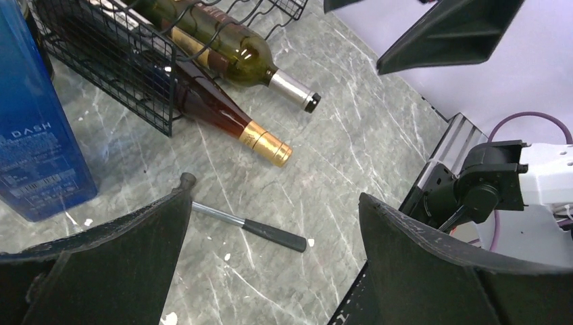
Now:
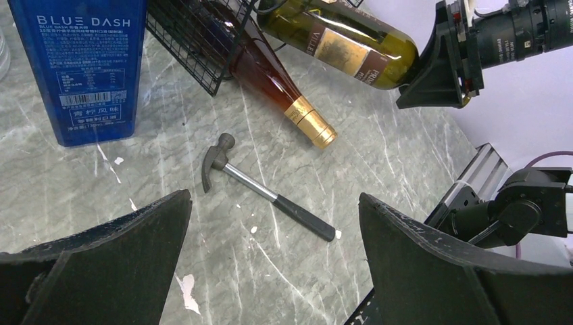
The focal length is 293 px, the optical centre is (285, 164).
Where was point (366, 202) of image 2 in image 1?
on the gripper
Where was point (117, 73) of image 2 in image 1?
[57, 160]
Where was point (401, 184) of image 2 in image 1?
[370, 178]
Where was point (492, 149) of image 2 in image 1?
[464, 118]
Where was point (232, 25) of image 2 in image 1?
[171, 69]
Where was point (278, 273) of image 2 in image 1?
[256, 293]
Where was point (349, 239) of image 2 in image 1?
[322, 244]
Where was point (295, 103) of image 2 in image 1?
[246, 130]
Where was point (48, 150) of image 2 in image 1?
[19, 229]
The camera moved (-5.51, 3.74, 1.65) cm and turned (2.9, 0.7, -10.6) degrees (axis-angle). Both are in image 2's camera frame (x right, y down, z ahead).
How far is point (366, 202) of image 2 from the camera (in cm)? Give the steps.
In image 1: it moves with the camera, so can't triangulate
Depth ~ 13.8 cm
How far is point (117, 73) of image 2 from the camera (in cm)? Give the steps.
In image 1: (57, 160)
Lens distortion: small
With the camera's turn undone = (57, 160) rotated by (-2.9, -0.7, 10.6) degrees = (55, 132)
Shift in x = 55 - 117 = -62 px
Pixels from centre = 55 - 285 = -230 px
Depth = (focal length * move right - pixels from centre * move ahead) / shift = (293 * (-5.51) - (-230) * 1.65) / (-62) = (-1614.43 - (-379.5)) / (-62) = -1234.93 / (-62) = 19.9 cm
